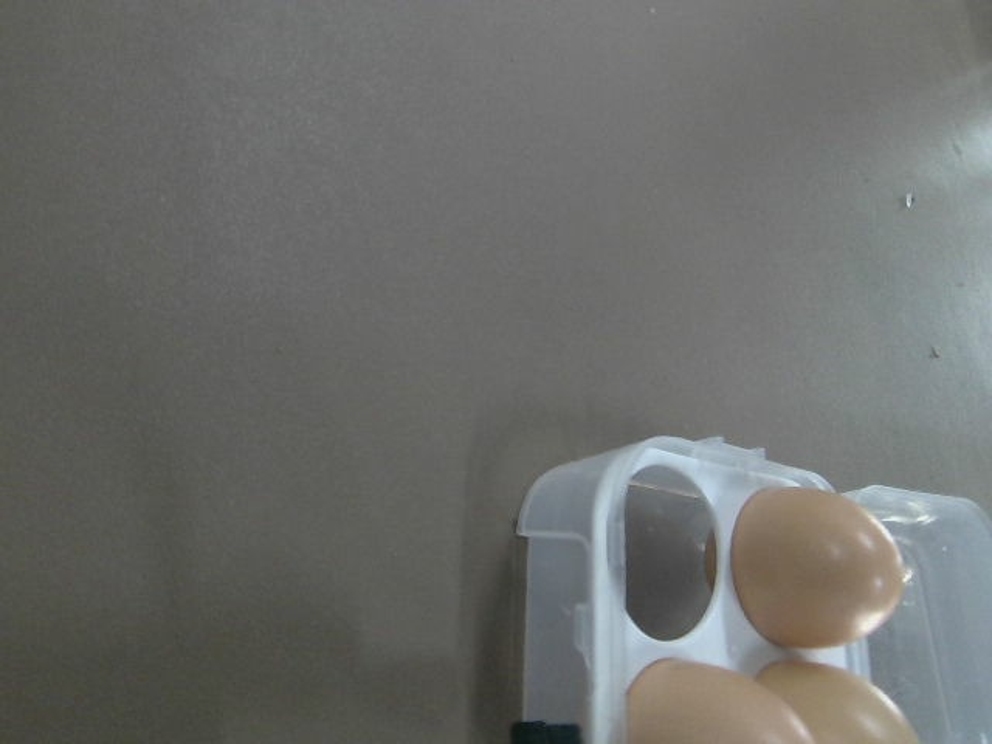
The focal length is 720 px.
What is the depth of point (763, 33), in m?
0.346
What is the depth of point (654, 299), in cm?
24.8
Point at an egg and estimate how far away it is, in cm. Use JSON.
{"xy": [817, 572], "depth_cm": 17.4}
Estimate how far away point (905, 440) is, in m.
0.341
